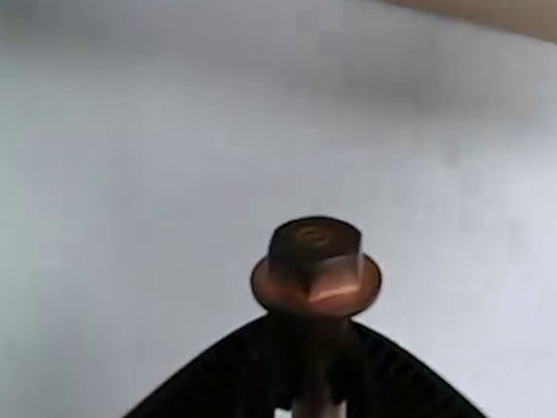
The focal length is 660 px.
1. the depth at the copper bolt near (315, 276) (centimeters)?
about 11.1 centimeters
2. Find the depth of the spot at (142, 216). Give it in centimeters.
about 22.2 centimeters
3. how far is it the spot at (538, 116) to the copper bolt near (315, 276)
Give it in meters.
about 0.151 meters
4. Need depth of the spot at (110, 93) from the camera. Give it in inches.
about 8.5 inches
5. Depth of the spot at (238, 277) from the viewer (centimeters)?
about 22.6 centimeters
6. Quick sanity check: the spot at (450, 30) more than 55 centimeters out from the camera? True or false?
false
